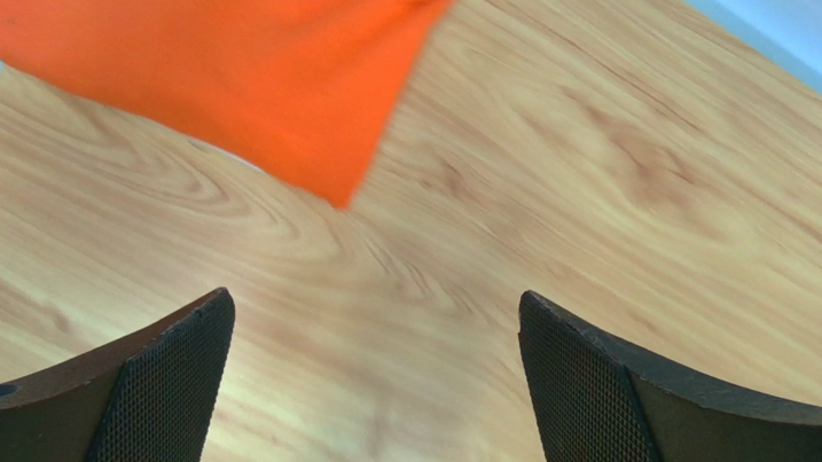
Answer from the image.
> What is the projected distance from the fingertips to the orange cloth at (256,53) along the approach direction (mm)? Reply in plain English.
Around 214 millimetres forward.
> For the orange cloth, what's the left/right correction for the gripper (mm)? Reply in plain English.
My estimate is 79 millimetres left.
